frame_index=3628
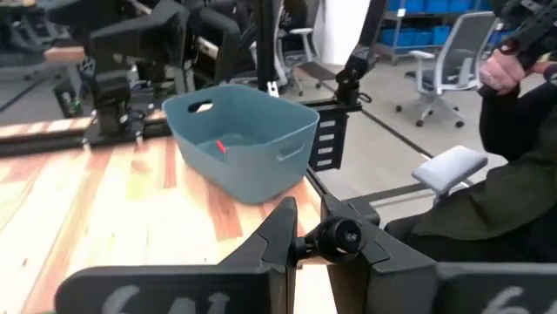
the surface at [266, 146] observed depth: 395 mm
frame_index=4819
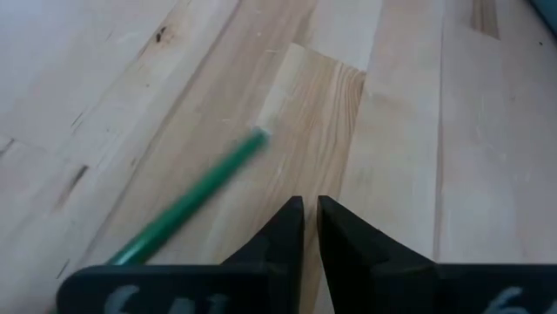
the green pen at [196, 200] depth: 96 mm
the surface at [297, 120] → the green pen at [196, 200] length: 50 mm
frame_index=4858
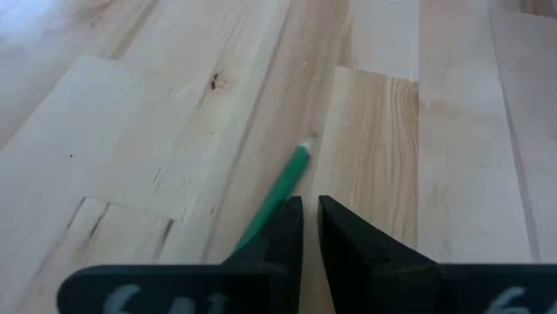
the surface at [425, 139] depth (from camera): 130 mm
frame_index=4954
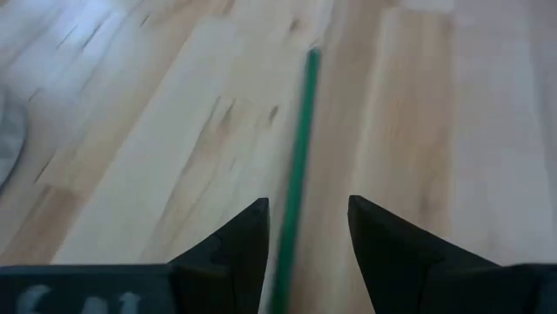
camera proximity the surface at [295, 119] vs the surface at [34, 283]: the surface at [34, 283]
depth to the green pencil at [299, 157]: 153 mm
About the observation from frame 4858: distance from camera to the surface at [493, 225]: 112 mm
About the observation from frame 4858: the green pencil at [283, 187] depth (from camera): 116 mm
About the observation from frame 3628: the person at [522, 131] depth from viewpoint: 615 mm
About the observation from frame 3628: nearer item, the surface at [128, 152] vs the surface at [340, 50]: the surface at [128, 152]
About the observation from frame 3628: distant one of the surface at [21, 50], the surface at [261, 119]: the surface at [21, 50]
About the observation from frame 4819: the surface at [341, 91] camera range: 126 mm
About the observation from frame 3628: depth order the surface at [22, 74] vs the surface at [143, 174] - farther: the surface at [22, 74]
